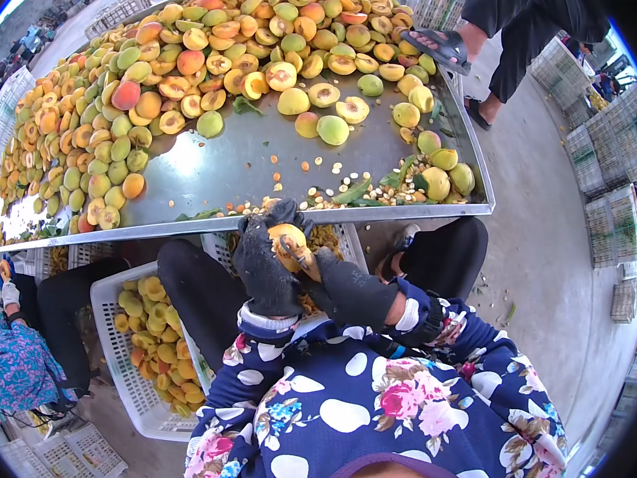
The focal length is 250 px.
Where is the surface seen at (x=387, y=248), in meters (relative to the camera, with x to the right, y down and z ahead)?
(0.243, 0.033, 0.835)

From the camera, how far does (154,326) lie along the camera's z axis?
529 millimetres

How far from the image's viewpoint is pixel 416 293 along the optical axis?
0.27 m

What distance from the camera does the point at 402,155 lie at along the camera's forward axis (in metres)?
0.47

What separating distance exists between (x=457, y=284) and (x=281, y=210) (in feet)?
1.16

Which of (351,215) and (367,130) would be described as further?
(367,130)

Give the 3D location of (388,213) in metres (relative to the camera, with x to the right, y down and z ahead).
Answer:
(0.117, -0.042, 0.396)

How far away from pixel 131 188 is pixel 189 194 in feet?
0.47

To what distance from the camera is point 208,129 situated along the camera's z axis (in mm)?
442

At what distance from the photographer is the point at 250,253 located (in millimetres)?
261

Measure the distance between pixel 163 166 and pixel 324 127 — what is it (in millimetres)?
350

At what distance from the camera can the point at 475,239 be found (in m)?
0.40

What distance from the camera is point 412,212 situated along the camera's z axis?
1.294ft

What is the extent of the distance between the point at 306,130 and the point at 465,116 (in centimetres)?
37.8

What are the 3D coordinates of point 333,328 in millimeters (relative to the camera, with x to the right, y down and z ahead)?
(25, 142, 371)

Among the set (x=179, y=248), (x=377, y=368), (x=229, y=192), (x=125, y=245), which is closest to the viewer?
(x=377, y=368)

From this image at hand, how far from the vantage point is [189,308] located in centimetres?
34.9

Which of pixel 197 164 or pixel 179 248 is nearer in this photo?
pixel 179 248

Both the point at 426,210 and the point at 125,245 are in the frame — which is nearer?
the point at 426,210

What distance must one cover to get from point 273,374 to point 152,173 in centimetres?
46.9

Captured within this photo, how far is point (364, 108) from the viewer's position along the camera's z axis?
1.457 ft

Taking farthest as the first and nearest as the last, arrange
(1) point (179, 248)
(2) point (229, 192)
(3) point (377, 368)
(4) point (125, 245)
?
(4) point (125, 245)
(2) point (229, 192)
(1) point (179, 248)
(3) point (377, 368)

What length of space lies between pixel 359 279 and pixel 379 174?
25.7cm
